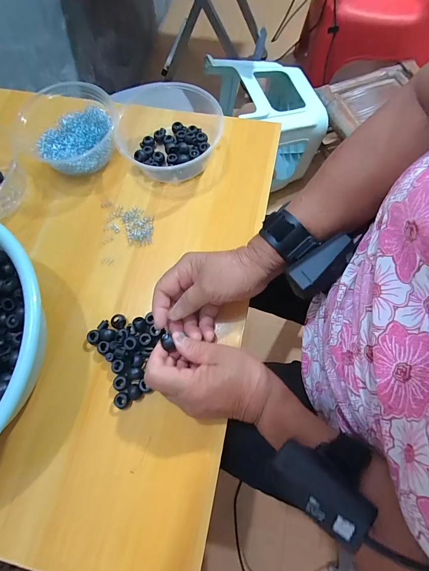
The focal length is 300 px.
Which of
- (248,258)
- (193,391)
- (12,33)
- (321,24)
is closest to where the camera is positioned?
(193,391)

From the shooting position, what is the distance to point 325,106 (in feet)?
2.608

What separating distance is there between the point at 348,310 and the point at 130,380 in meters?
0.243

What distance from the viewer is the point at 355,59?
896 millimetres

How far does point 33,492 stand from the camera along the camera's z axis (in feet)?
1.048

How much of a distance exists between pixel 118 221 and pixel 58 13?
2.233ft

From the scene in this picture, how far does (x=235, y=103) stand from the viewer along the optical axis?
3.530 ft

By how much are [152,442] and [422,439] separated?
0.260 m

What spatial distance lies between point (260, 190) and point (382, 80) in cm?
72.3

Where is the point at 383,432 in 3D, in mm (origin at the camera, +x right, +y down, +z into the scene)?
(113, 98, 198)

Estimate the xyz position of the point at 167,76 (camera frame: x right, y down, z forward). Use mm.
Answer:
(-175, -774, 1105)

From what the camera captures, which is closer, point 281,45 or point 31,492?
point 31,492

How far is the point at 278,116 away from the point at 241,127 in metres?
0.363

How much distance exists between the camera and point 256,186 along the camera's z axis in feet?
1.419

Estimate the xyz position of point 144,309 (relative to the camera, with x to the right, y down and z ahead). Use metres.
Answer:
(-0.094, 0.032, 0.403)

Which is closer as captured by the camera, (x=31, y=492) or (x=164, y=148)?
(x=31, y=492)

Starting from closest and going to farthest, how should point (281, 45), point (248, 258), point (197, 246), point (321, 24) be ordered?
point (248, 258) → point (197, 246) → point (321, 24) → point (281, 45)

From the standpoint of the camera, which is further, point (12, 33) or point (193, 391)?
point (12, 33)

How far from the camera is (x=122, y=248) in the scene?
15.78 inches

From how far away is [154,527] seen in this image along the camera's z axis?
323 millimetres

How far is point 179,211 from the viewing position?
41.0 cm

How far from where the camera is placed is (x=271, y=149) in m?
0.444

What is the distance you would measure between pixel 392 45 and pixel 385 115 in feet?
3.035
